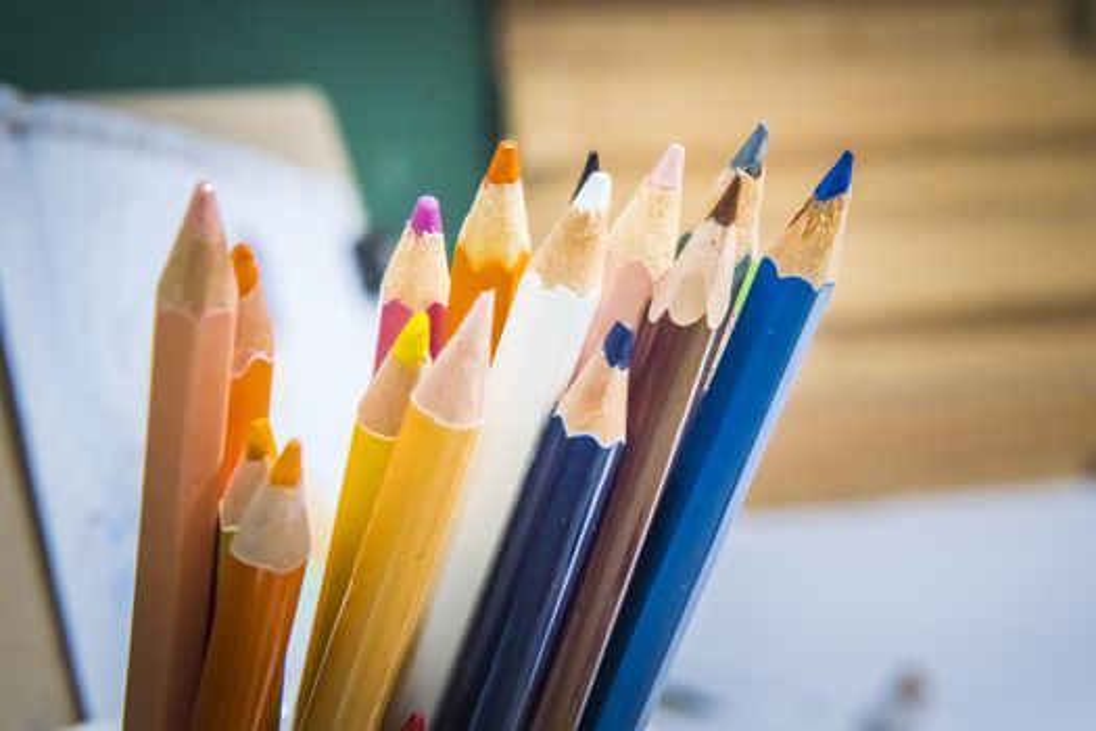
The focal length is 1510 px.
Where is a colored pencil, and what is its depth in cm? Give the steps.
Position in the image: (364, 479)
Edges: (297, 713), (418, 312)
Span in pixels = sqrt((418 - 297)**2 + (713 - 312)**2) = 419 px
Actual span ~ 5.1 cm
Depth = focal length * actual span / span in pixels = 1510 * 5.1 / 419 = 18.4 cm
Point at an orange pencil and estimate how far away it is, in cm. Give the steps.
Position in the image: (247, 362)
Edges: (222, 496), (253, 251)
Span in pixels = sqrt((253 - 222)**2 + (496 - 251)**2) = 247 px
Actual span ~ 3.0 cm
Depth = focal length * actual span / span in pixels = 1510 * 3.0 / 247 = 18.3 cm
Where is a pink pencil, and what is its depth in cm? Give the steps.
Position in the image: (639, 249)
Edges: (577, 372), (679, 145)
Span in pixels = sqrt((679 - 577)**2 + (372 - 145)**2) = 249 px
Actual span ~ 3.1 cm
Depth = focal length * actual span / span in pixels = 1510 * 3.1 / 249 = 18.8 cm
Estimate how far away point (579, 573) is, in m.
0.190
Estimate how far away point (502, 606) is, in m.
0.191
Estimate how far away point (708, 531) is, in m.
0.188
